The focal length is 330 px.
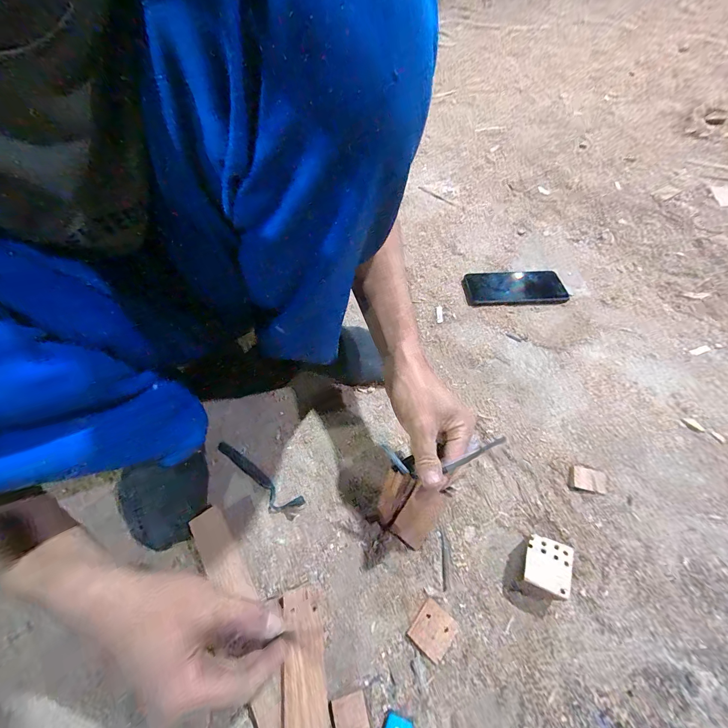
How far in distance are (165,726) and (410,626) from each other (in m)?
0.239

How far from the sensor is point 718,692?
29.2 centimetres

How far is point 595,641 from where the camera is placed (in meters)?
0.315

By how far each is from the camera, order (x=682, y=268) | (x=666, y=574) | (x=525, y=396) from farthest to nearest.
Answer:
(x=682, y=268) → (x=525, y=396) → (x=666, y=574)

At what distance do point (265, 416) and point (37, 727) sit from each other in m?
0.349

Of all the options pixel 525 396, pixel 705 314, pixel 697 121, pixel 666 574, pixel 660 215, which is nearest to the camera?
pixel 666 574

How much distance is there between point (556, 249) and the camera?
70.5 centimetres

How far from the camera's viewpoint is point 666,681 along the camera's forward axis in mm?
298

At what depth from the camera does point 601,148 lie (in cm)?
108.3

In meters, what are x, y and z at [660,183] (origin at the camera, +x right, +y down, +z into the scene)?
(0.832, -0.507, 0.919)

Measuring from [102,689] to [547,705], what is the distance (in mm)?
415

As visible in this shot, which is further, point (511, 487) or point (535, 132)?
point (535, 132)

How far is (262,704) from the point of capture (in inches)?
11.56

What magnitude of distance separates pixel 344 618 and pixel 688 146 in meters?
1.674

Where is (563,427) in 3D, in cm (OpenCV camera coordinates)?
(27.0, 8.6, 44.2)

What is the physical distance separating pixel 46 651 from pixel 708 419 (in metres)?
0.823

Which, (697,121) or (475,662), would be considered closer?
(475,662)

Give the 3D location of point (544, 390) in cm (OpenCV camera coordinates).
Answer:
(26.2, 3.9, 47.7)

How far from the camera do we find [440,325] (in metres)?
0.556

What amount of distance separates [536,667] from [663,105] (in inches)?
79.61

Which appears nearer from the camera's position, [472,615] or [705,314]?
[472,615]

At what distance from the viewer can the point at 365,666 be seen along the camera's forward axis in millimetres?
310

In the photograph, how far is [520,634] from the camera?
12.53 inches
